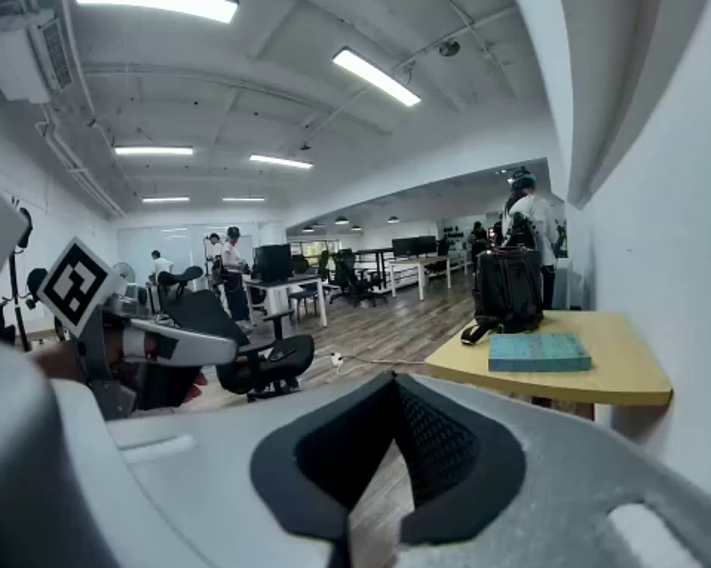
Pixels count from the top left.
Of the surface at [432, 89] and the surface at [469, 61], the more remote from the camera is the surface at [432, 89].
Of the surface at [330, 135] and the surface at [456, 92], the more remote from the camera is the surface at [330, 135].
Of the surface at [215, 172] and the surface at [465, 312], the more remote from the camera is the surface at [215, 172].
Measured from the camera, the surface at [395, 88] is 1.91 m away.
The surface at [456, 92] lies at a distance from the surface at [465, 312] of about 3.30 m.
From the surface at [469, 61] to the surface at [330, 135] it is 3.13 m.
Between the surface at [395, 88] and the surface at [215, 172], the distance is 5.49 m.
